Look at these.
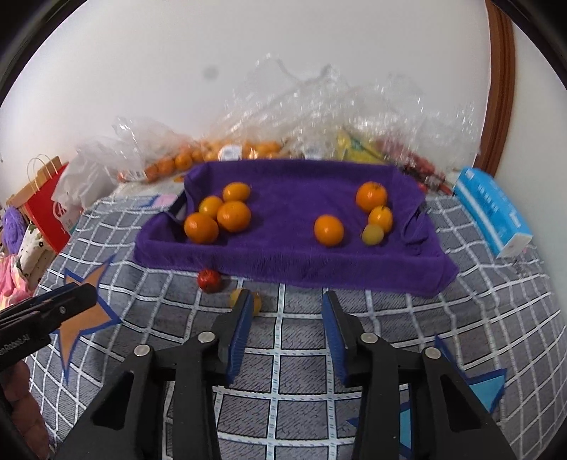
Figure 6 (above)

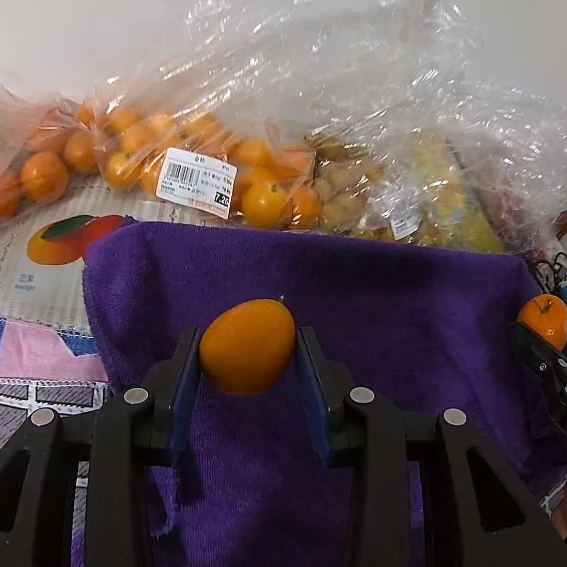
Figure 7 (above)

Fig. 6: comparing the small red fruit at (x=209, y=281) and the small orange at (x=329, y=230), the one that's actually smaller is the small red fruit.
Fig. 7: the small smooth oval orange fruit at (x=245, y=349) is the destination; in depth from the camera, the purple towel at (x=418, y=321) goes closer
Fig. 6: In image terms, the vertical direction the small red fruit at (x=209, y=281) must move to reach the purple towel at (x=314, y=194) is up.
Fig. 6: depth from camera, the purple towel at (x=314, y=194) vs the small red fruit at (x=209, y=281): farther
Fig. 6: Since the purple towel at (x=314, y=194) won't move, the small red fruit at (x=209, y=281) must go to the right in the image to meet it.
